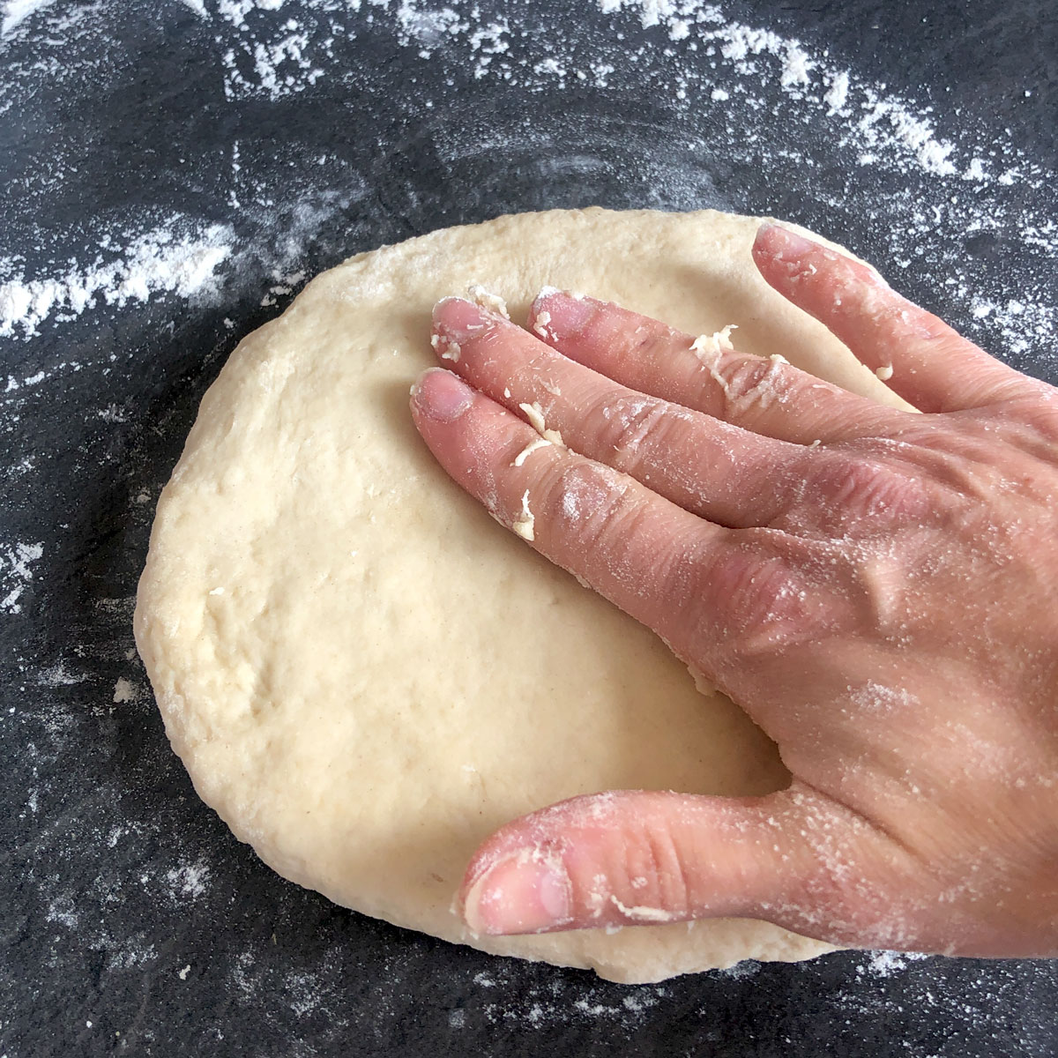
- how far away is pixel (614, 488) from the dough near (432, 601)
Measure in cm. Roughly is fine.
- The distance from the dough near (432, 601) to pixel (614, 488) is 5 cm.
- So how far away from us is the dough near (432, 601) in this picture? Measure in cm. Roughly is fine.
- The dough near (432, 601) is at a depth of 27 cm.
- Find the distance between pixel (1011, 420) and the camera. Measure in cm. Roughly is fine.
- The depth of pixel (1011, 420) is 24 cm.
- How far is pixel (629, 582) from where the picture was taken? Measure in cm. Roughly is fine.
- Looking through the camera, pixel (629, 582) is about 25 cm away.
